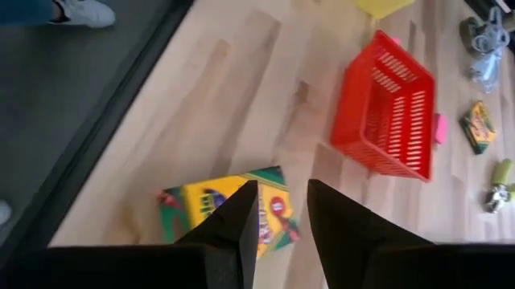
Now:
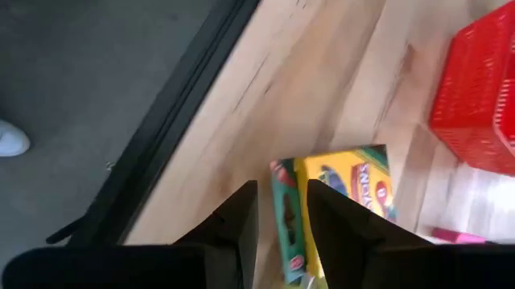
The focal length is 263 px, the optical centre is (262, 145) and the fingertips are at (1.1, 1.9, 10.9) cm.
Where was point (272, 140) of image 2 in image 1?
[168, 174]
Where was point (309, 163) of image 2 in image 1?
[190, 188]
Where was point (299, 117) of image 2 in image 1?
[194, 153]
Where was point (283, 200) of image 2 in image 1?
[174, 223]
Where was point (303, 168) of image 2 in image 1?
[185, 193]
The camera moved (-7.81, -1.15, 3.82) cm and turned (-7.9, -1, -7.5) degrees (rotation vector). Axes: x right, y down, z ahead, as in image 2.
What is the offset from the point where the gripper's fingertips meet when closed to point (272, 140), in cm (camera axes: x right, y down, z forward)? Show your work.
In image 1: (168, 174)
Lens distortion: small
Without the rotation = (168, 174) rotated by (7.9, 1, 7.5) degrees = (173, 126)
Parallax in x = 173 - 272 = -99 px
Pixels from centre = 173 - 262 = -89 px
Depth = (focal length · move right - pixels from centre · move ahead) / parallax = (263 · (-7.81) - (-89) · 3.82) / (-99) = (-2054.03 - (-339.98)) / (-99) = -1714.05 / (-99) = 17.3 cm
Right of the camera = (x - centre x) · depth / focal length = (272 - 262) · 17.3 / 263 = 0.7 cm
Down from the camera = (y - centre y) · depth / focal length = (140 - 145) · 17.3 / 263 = -0.3 cm
Offset = (right, down, depth) - fingertips = (0.7, -0.3, 17.3) - (1.1, 1.9, 10.9) = (-0.4, -2.2, 6.4) cm
Between the fingers? no
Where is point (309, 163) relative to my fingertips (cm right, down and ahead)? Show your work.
In image 1: (190, 188)
Lens distortion: small
Without the rotation = (190, 188) rotated by (7.9, 1, 7.5) degrees = (193, 142)
Parallax in x = 193 - 309 = -116 px
Pixels from centre = 193 - 262 = -69 px
Depth = (focal length · move right - pixels from centre · move ahead) / parallax = (263 · (-7.81) - (-69) · 3.82) / (-116) = (-2054.03 - (-263.58)) / (-116) = -1790.45 / (-116) = 15.4 cm
Right of the camera = (x - centre x) · depth / focal length = (309 - 262) · 15.4 / 263 = 2.8 cm
Down from the camera = (y - centre y) · depth / focal length = (163 - 145) · 15.4 / 263 = 1.1 cm
Offset = (right, down, depth) - fingertips = (2.8, 1.1, 15.4) - (1.1, 1.9, 10.9) = (1.7, -0.8, 4.5) cm
Between the fingers? no
